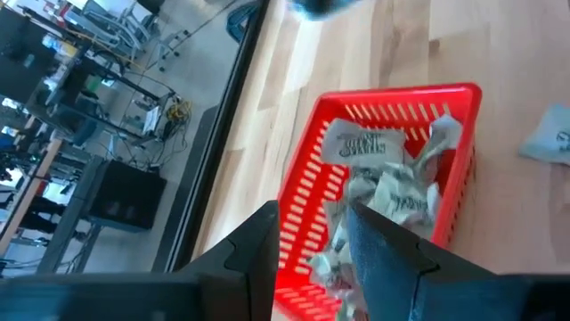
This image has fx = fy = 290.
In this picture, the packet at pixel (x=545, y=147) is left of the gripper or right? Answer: Pretty sure it's right.
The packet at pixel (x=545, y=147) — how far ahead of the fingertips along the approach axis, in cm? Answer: About 5.5 centimeters.
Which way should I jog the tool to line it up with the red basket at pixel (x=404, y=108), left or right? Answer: That's right.
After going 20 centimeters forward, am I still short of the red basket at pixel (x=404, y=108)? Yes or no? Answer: No
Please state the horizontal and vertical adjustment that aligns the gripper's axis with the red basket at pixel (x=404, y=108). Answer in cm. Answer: Move 6.5 centimeters to the right and 2.5 centimeters up.
